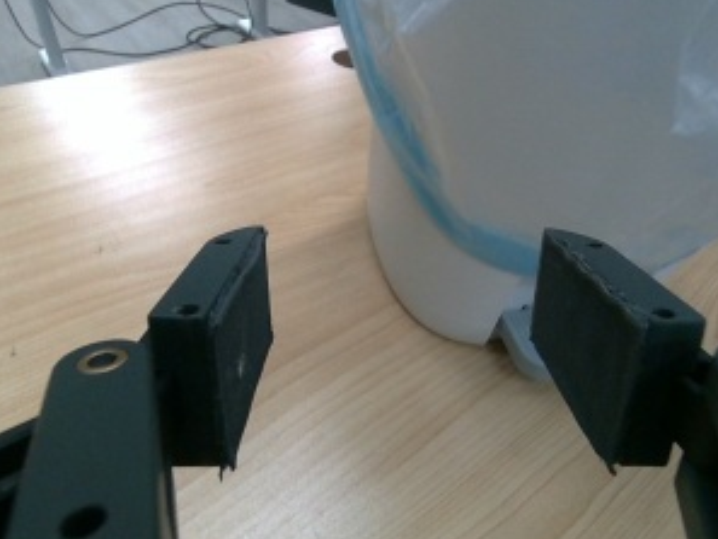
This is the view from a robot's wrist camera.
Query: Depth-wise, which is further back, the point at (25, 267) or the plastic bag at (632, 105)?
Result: That would be the point at (25, 267).
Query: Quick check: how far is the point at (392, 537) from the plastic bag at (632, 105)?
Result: approx 182 millimeters
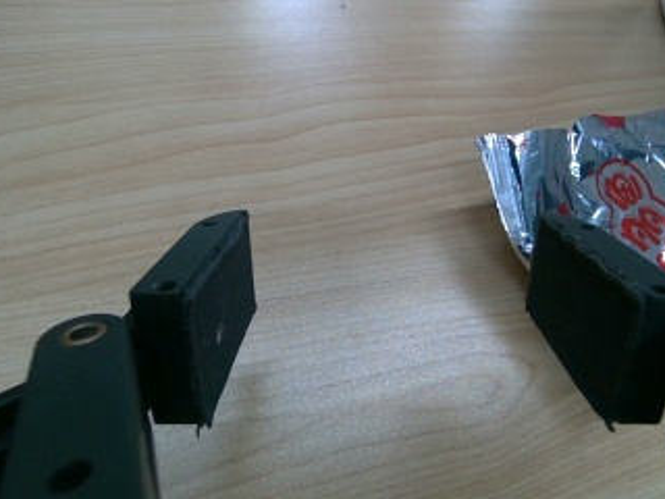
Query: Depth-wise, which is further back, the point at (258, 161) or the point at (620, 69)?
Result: That would be the point at (620, 69).
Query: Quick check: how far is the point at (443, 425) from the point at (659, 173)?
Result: approx 137 millimeters
